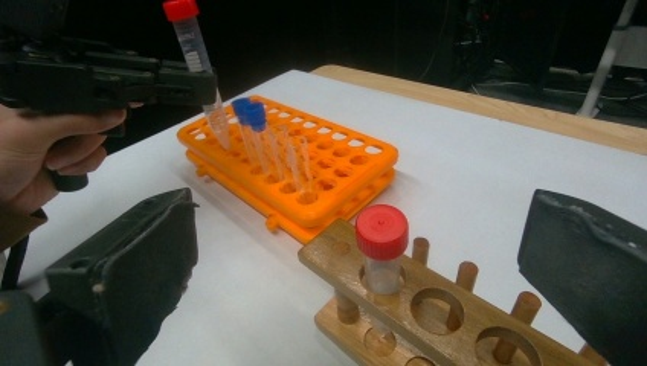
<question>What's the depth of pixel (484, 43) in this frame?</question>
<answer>1816 millimetres</answer>
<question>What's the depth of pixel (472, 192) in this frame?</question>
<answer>326 millimetres</answer>
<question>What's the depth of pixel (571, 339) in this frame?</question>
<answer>210 millimetres</answer>
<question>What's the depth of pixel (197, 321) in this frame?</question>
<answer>253 millimetres</answer>
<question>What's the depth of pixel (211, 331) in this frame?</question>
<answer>244 millimetres</answer>
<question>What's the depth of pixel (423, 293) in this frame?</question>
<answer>157 millimetres</answer>
